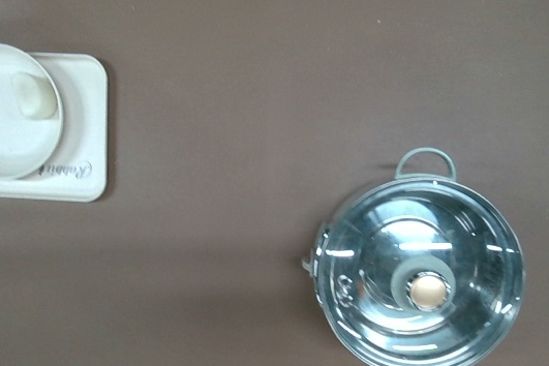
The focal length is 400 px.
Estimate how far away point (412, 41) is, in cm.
57.3
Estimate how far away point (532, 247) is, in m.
0.589
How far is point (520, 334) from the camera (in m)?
0.603
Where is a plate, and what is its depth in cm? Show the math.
Location: (20, 140)
Opposite edges: (23, 52), (23, 176)
Span in the image = 176 - 52 = 124 px
True span ≈ 18.7 cm
Depth = focal length * true span / span in the image = 400 * 18.7 / 124 = 60.3 cm
